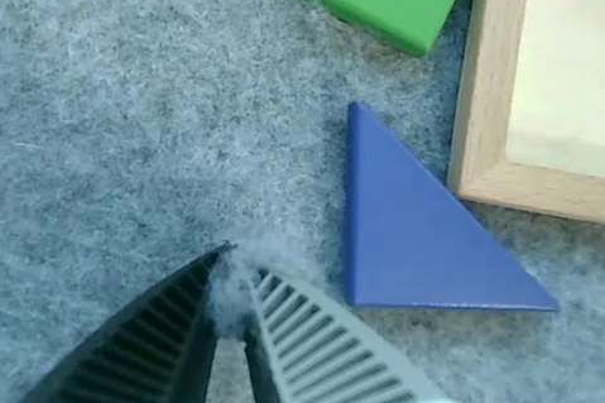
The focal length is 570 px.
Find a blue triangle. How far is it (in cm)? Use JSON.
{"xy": [418, 249], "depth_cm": 12.5}
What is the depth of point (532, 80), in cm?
13.8
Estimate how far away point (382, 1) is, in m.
0.130
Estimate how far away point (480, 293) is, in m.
0.124
